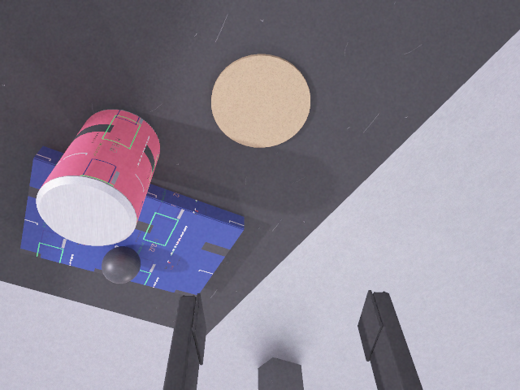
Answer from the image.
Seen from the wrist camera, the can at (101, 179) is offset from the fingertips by 122 mm to the left.
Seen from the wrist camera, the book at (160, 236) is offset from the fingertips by 121 mm to the left.
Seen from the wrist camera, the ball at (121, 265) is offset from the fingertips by 159 mm to the left.
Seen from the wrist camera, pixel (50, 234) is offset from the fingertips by 246 mm to the left.
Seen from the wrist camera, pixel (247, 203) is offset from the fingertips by 19 mm to the left.
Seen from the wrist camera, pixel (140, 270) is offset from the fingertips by 157 mm to the left.
